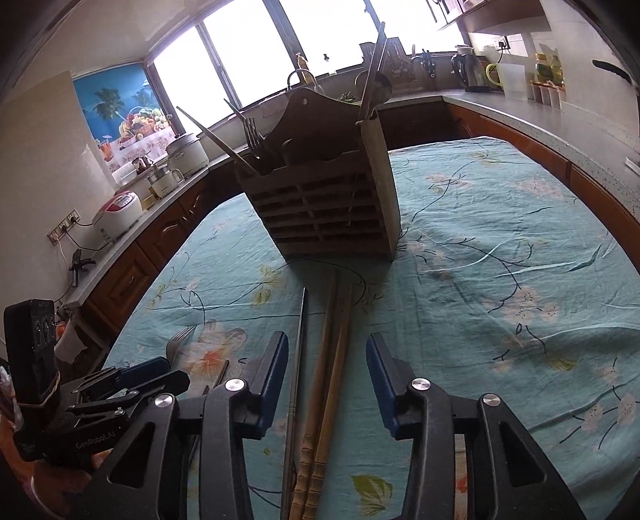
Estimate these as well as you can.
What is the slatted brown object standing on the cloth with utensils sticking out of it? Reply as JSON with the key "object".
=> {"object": "utensil holder"}
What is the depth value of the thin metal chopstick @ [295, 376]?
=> 6.8 in.
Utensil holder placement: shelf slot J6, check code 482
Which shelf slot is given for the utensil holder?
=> Shelf slot J6
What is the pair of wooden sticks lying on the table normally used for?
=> They are normally used for picking up food when eating or cooking.
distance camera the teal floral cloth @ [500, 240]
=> 7.6 in.
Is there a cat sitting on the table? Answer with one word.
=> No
